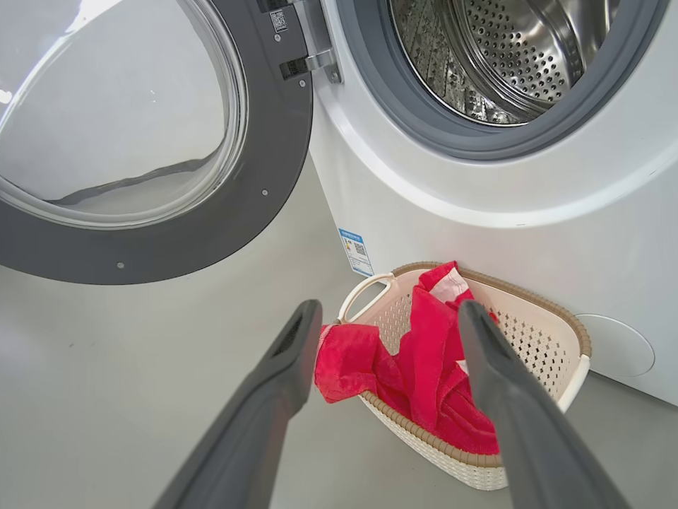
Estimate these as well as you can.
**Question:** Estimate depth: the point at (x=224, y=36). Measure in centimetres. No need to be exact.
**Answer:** 43 cm.

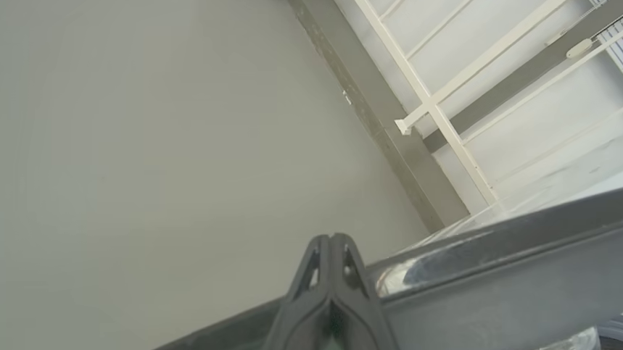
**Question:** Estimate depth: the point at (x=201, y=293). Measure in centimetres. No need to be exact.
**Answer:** 71 cm.

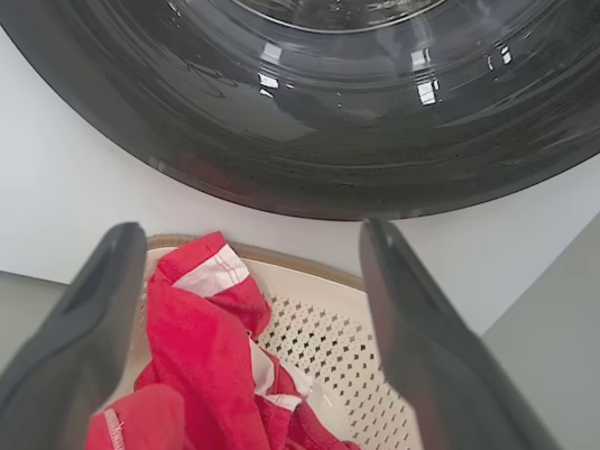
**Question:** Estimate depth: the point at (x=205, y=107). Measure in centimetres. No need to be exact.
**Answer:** 38 cm.

